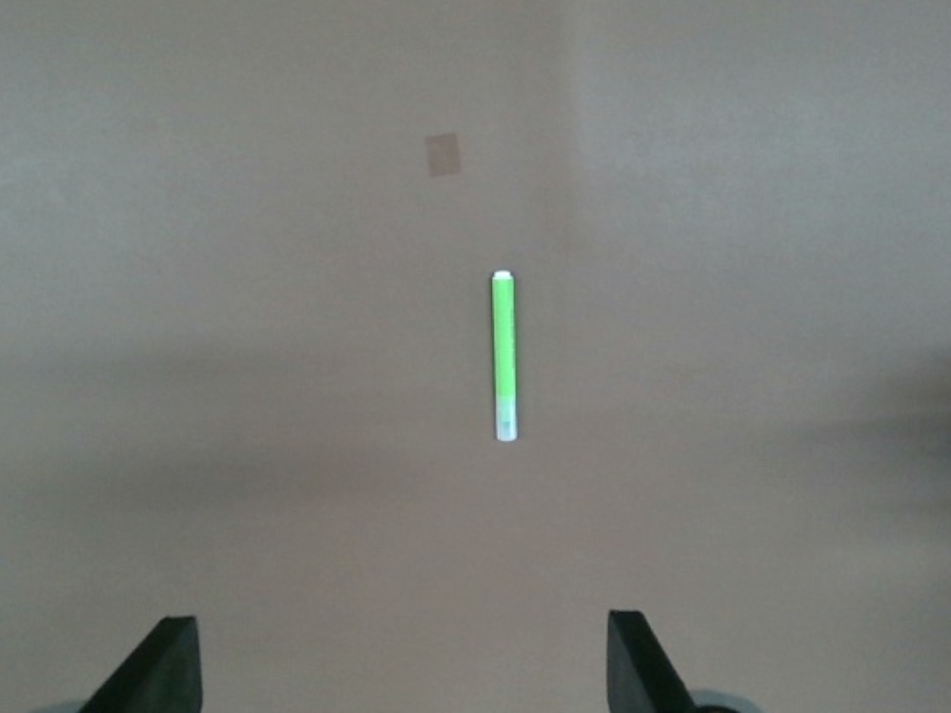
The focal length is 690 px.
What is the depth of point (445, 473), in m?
0.56
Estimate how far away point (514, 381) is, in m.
0.54
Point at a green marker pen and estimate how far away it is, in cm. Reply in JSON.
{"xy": [502, 281], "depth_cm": 52.3}
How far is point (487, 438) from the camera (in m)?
0.55
